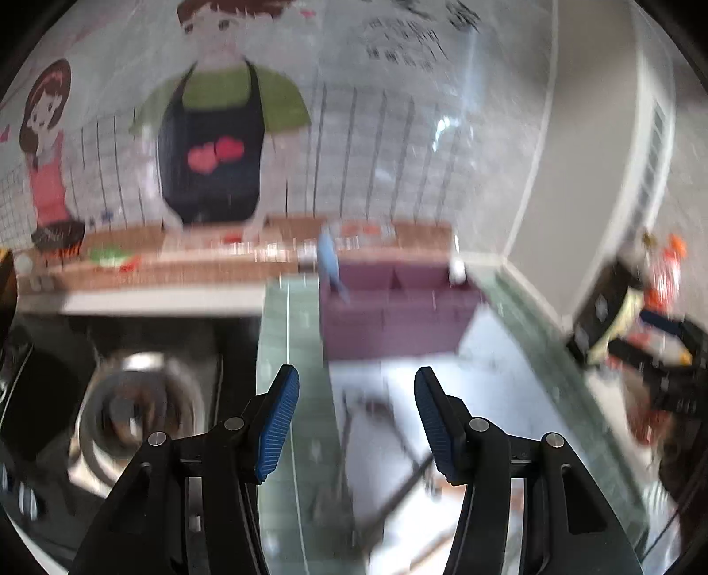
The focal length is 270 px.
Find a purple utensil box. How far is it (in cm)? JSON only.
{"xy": [402, 308], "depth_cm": 26.8}
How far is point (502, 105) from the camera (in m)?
0.308
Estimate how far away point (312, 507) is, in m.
0.187
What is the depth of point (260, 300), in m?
0.398
